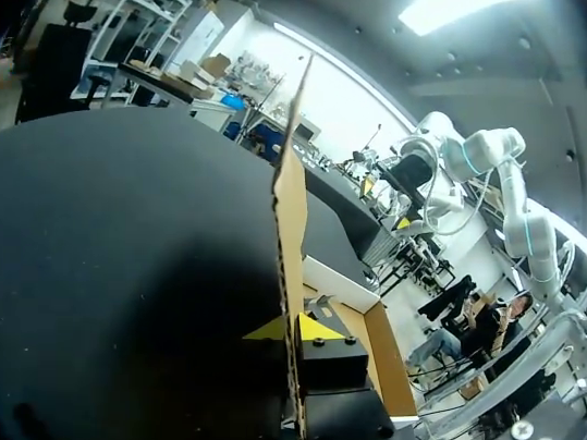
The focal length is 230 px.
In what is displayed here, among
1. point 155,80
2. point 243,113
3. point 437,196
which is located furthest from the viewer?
point 243,113

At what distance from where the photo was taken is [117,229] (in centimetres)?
17.4

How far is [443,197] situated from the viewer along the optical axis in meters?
1.307

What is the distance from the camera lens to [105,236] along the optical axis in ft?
0.515

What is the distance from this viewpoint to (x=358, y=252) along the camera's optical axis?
1.396 meters

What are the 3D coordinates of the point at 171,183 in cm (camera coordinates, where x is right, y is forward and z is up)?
(-17.6, 29.7, 5.6)

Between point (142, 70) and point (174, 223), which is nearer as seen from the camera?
point (174, 223)

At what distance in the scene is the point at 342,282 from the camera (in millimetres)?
309

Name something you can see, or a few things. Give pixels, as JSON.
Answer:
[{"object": "box lid", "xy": [290, 241]}]

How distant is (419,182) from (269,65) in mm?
4635

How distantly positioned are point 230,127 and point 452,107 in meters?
4.194

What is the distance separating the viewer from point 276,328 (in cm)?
9.5

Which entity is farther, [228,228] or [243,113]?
[243,113]

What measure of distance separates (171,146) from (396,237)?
1.963 meters

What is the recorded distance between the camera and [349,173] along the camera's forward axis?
3987 mm

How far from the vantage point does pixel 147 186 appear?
255 mm

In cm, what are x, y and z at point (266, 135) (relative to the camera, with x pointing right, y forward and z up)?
(-49.3, 399.6, 155.3)

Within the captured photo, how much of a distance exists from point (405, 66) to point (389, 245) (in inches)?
142.98
